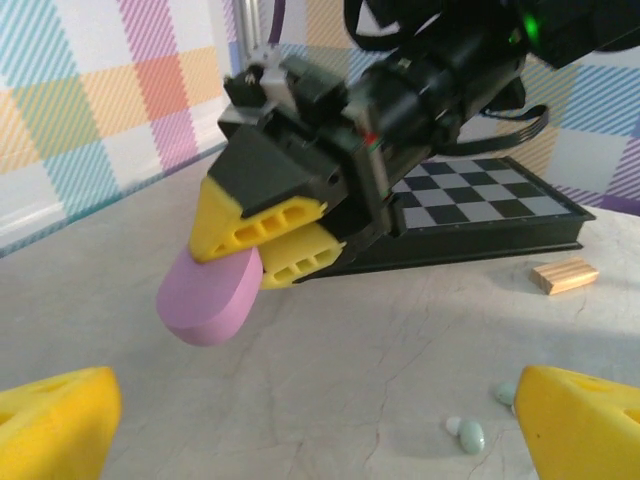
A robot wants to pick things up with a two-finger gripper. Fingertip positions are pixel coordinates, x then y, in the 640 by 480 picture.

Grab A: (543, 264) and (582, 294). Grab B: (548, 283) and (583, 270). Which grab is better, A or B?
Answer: A

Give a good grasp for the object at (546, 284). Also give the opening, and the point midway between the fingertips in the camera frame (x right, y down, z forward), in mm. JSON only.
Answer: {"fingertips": [[543, 262], [584, 295]], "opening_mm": 56, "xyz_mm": [258, 38, 404]}

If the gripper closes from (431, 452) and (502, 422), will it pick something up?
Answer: Yes

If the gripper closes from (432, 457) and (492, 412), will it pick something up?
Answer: Yes

